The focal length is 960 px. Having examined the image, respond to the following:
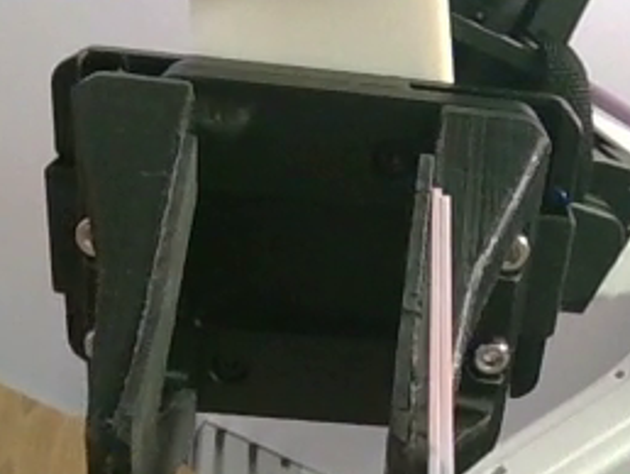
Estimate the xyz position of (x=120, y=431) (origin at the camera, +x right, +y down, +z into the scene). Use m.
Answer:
(-0.023, 0.023, 0.115)

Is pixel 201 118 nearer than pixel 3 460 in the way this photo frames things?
Yes

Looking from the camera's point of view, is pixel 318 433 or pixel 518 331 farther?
pixel 318 433

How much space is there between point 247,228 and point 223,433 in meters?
0.616

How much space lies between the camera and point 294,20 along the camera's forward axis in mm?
187

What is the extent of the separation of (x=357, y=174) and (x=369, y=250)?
1.5 centimetres

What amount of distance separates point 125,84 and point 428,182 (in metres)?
0.054

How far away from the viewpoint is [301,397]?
0.643ft

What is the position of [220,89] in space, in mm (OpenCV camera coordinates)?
(-16, -25, 174)

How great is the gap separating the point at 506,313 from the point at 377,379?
0.031 metres

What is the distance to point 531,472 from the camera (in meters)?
0.452

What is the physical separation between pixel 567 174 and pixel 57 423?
0.549m

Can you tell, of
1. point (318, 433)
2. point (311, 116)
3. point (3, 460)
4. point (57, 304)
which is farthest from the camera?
point (318, 433)

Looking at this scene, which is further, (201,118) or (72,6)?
(72,6)

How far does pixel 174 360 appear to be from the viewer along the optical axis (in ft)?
0.610

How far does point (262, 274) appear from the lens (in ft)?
0.618

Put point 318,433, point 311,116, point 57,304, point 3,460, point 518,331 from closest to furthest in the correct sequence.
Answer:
1. point 311,116
2. point 518,331
3. point 3,460
4. point 57,304
5. point 318,433

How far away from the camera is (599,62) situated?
2.245 feet

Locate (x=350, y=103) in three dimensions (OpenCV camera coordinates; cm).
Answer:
(0.7, -2.3, 17.3)

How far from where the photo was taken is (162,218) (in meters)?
0.144

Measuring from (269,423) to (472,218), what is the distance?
65.2cm

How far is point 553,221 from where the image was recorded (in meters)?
0.198

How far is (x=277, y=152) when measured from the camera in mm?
178
